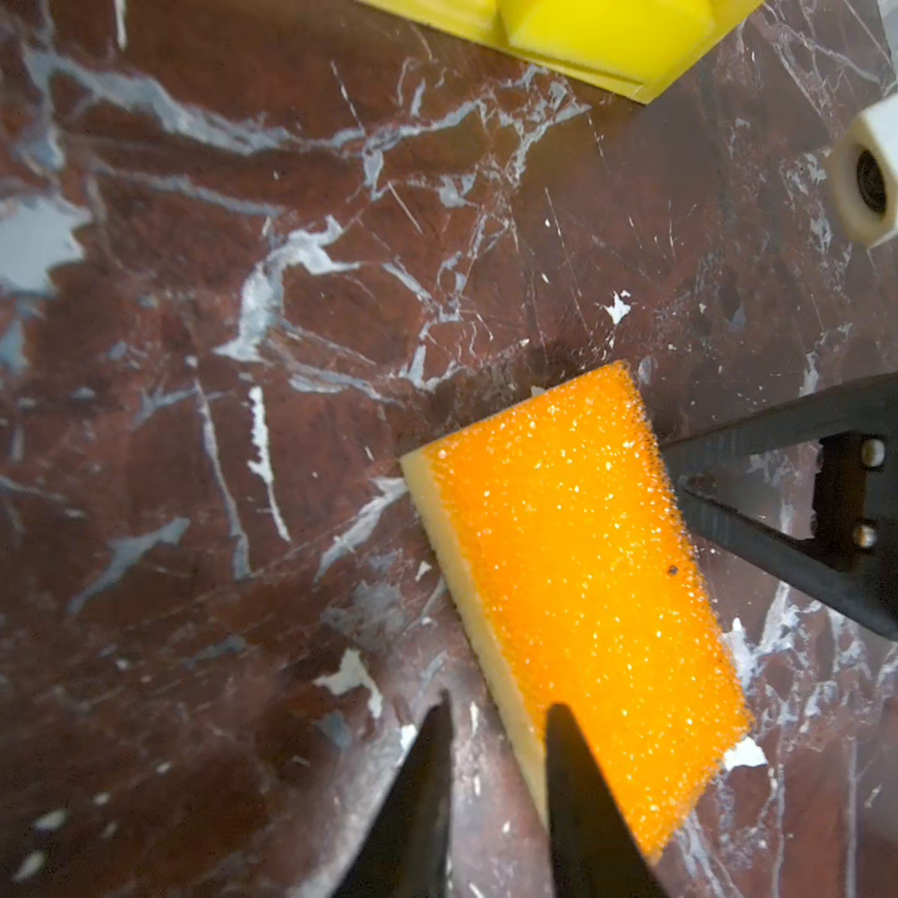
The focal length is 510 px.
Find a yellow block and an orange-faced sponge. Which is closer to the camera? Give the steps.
Yellow block: pixel (628, 45), depth ≈ 16.6 cm
Orange-faced sponge: pixel (543, 500), depth ≈ 12.4 cm
Depths: 12.4 < 16.6
Closer to the camera: orange-faced sponge
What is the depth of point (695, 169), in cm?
22.1
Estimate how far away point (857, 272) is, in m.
0.307
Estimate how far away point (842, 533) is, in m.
0.146
